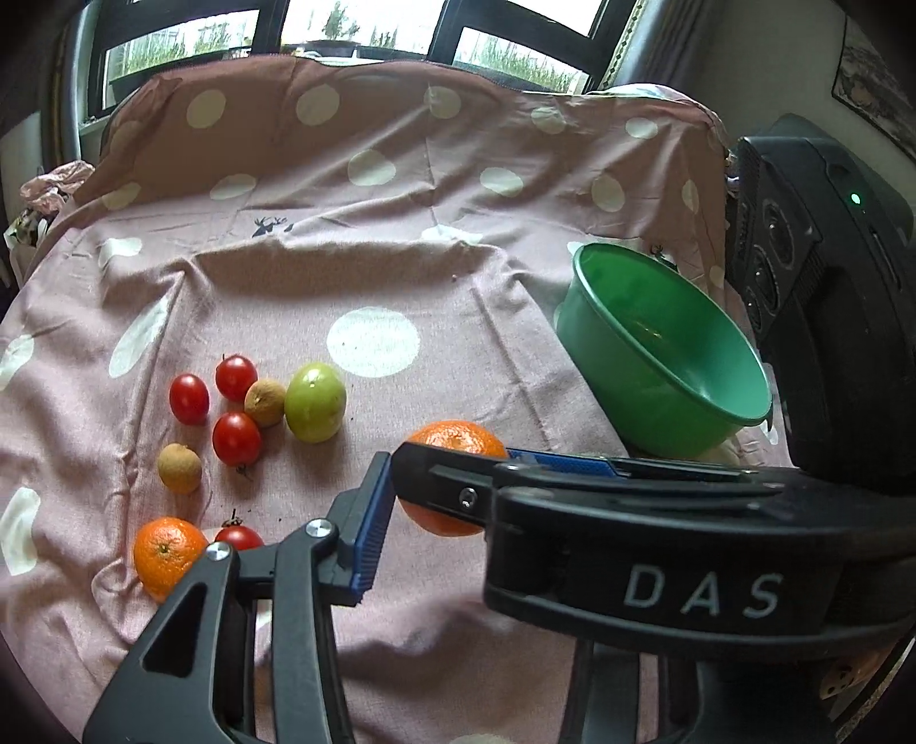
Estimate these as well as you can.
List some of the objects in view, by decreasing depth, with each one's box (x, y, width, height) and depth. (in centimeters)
- red cherry tomato: [215, 355, 43, 48], 17.2 cm
- small brown longan fruit: [244, 378, 42, 50], 16.7 cm
- green tomato: [284, 362, 62, 82], 16.7 cm
- green plastic bowl: [556, 244, 216, 214], 16.6 cm
- red cherry tomato: [169, 374, 41, 51], 15.2 cm
- red cherry tomato: [212, 412, 50, 55], 14.9 cm
- small brown longan fruit: [157, 443, 45, 52], 12.8 cm
- red cherry tomato: [214, 524, 50, 27], 11.7 cm

